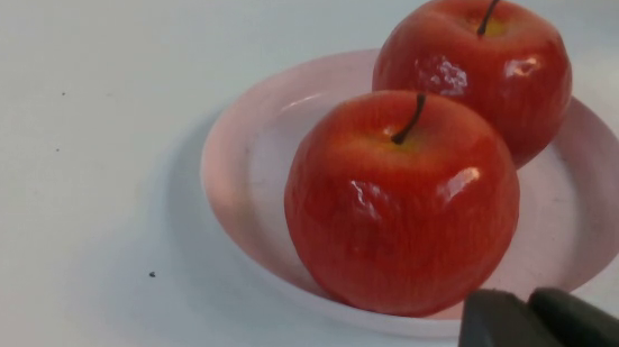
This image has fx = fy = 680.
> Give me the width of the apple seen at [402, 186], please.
8.0 cm
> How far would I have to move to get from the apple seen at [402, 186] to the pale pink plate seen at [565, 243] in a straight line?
11.5 cm
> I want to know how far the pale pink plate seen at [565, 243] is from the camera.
28.8 cm
